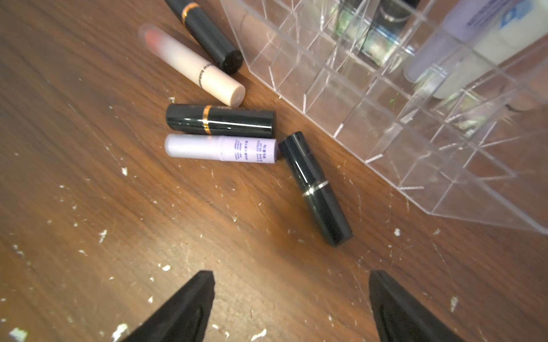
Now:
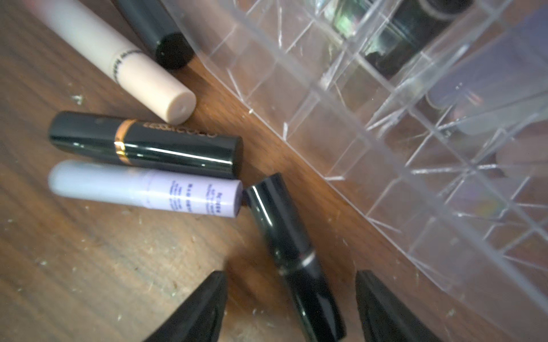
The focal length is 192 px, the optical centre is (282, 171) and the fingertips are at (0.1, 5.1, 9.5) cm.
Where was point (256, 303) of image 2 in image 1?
[289, 225]
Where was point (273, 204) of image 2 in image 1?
[297, 148]
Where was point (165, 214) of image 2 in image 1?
[228, 167]
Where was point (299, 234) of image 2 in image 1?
[315, 168]
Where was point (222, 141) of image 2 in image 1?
[265, 113]
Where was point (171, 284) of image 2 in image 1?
[232, 213]
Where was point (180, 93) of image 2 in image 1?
[237, 87]
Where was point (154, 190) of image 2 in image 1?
[225, 146]
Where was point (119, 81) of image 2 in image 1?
[201, 83]
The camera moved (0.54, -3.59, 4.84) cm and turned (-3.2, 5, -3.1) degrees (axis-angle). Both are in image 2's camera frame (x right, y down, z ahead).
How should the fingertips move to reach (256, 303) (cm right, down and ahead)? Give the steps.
In image 1: (289, 225)
Lens distortion: small
Corrected for the turn = (289, 225) rotated by (3.2, -5, 3.1) degrees = (270, 213)
Disparity in y = 213 − 303 = -90 px
Pixels from centre = 213 − 171 = 42 px
Depth = (focal length × move down − pixels from centre × move ahead) ÷ disparity = (192 × (-3.59) − 42 × 4.84) ÷ (-90) = (-689.28 − 203.28) ÷ (-90) = -892.56 ÷ (-90) = 9.9 cm
Right of the camera ≈ -1.4 cm
Down from the camera ≈ 6.4 cm
From the fingertips = (right, down, depth) − fingertips = (-1.4, 6.4, 9.9) − (0.1, 5.1, 9.5) = (-1.5, 1.3, 0.4) cm
Between the fingers? maybe
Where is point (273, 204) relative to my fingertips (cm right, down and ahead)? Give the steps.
In image 1: (297, 148)
Lens distortion: small
Corrected for the turn = (297, 148) rotated by (3.2, -5, 3.1) degrees = (282, 138)
Disparity in y = 138 − 204 = -66 px
Pixels from centre = 138 − 171 = -33 px
Depth = (focal length × move down − pixels from centre × move ahead) ÷ disparity = (192 × (-3.59) − (-33) × 4.84) ÷ (-66) = (-689.28 − (-159.72)) ÷ (-66) = -529.56 ÷ (-66) = 8.0 cm
Right of the camera = (x − centre x) × depth ÷ focal length = (273 − 282) × 8.0 ÷ 192 = -0.4 cm
Down from the camera = (y − centre y) × depth ÷ focal length = (204 − 171) × 8.0 ÷ 192 = 1.4 cm
From the fingertips = (right, down, depth) − fingertips = (-0.4, 1.4, 8.0) − (0.1, 5.1, 9.5) = (-0.5, -3.7, -1.5) cm
Between the fingers? no
